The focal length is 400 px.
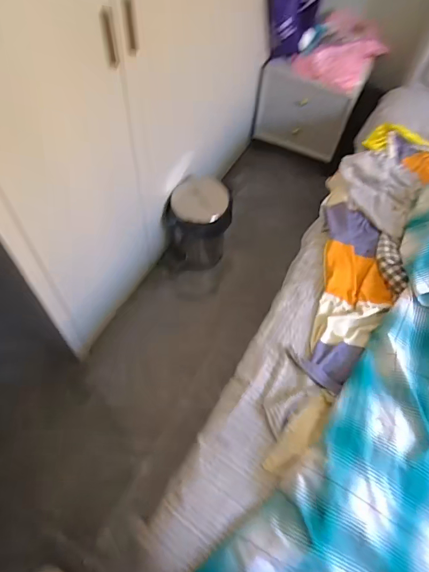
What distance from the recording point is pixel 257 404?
907 mm

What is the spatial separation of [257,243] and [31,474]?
1.16 meters

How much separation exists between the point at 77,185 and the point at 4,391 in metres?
0.72

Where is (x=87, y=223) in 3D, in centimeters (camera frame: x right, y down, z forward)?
(-34.3, -17.0, 107.1)

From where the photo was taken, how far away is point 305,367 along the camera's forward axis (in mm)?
945

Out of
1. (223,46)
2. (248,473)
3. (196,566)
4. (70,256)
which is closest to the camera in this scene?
(196,566)

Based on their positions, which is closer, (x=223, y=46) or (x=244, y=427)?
(x=244, y=427)

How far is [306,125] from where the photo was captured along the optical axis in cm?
172.2

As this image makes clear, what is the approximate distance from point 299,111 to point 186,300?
0.94m

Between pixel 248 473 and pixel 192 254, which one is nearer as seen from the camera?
pixel 248 473

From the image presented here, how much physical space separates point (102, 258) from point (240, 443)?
670mm

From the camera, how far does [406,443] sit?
2.765 ft

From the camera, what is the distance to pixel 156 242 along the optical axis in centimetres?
149.8

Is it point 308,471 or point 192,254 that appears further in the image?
point 192,254

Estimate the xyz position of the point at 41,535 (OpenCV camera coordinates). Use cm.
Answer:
(-50.8, 73.7, 116.9)

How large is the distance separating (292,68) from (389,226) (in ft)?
2.77

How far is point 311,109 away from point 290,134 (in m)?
0.15

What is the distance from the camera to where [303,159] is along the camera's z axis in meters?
1.90

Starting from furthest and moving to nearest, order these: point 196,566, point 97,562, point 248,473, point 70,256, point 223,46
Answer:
1. point 223,46
2. point 97,562
3. point 70,256
4. point 248,473
5. point 196,566

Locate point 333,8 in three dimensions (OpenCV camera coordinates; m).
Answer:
(0.507, -1.184, 1.691)

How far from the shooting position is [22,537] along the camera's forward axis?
114.1 cm

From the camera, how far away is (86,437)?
4.344ft

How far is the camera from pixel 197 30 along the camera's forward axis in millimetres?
1444
